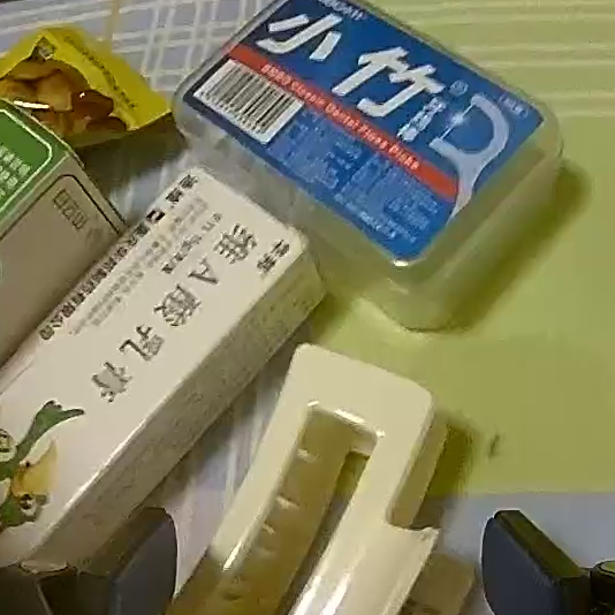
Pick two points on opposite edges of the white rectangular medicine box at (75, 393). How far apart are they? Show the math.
Actual size ≈ 4.5 cm
Edge pixels: (24, 346), (166, 478)
Size in the image = √((166 - 24)² + (478 - 346)²) = 194 px
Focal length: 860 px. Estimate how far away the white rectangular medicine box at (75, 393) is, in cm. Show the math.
Distance from the camera = focal length · actual size / size in the image = 860 · 4.5 / 194 = 19.9 cm
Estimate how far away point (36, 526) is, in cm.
17.4
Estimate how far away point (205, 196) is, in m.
0.20
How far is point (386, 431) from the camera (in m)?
0.17
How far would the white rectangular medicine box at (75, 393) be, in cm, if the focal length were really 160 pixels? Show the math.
Distance from the camera = focal length · actual size / size in the image = 160 · 4.5 / 194 = 3.7 cm
